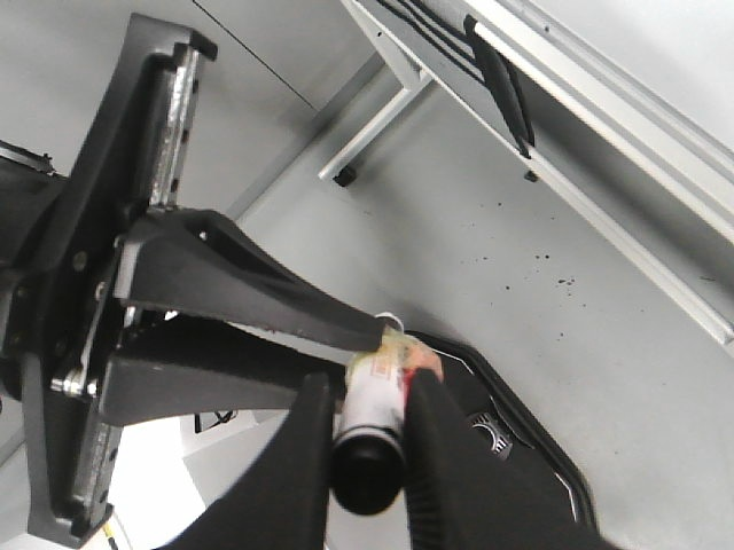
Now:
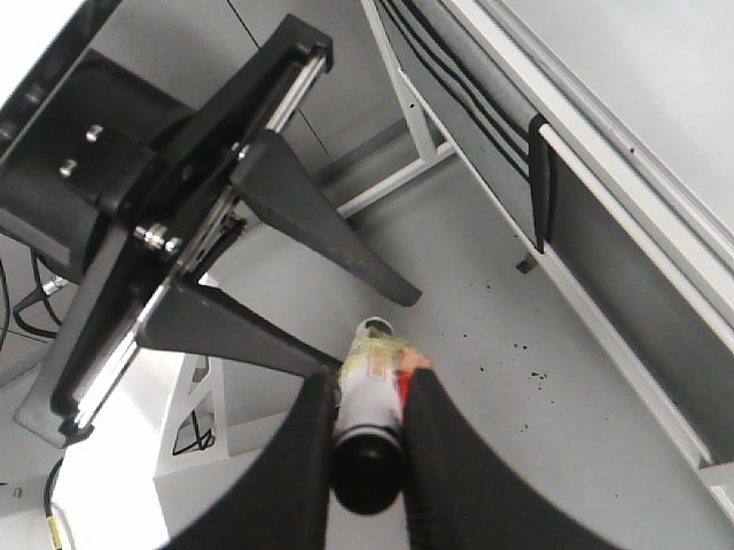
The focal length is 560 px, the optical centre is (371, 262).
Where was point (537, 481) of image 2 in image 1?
[581, 386]
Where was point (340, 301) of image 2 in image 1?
[356, 251]
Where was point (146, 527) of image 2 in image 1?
[183, 504]
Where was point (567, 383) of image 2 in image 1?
[596, 283]
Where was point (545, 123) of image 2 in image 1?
[476, 21]
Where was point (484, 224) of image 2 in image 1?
[484, 140]
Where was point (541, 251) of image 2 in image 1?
[528, 156]
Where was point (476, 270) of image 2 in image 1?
[484, 190]
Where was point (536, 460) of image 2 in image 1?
[577, 365]
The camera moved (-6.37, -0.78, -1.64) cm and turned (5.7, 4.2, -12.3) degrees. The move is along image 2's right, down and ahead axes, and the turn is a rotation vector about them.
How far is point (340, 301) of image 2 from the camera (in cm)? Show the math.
Match in image 1: (356, 251)
Lens distortion: small
With the camera's turn undone = (356, 251) rotated by (-5.7, -4.2, 12.3) degrees = (312, 299)
Parallax in x = 312 - 340 = -28 px
Pixels from centre = 312 - 371 = -59 px
Depth = (focal length · move right - pixels from centre · move ahead) / parallax = (560 · (-6.37) - (-59) · (-1.64)) / (-28) = (-3567.2 - 96.76) / (-28) = -3663.96 / (-28) = 130.9 cm
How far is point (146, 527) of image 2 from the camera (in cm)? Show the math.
Match in image 1: (183, 504)
Lens distortion: small
With the camera's turn undone = (183, 504) rotated by (-5.7, -4.2, 12.3) degrees = (68, 527)
Parallax in x = 68 - 146 = -78 px
Pixels from centre = 68 - 371 = -303 px
Depth = (focal length · move right - pixels from centre · move ahead) / parallax = (560 · (-6.37) - (-303) · (-1.64)) / (-78) = (-3567.2 - 496.92) / (-78) = -4064.12 / (-78) = 52.1 cm
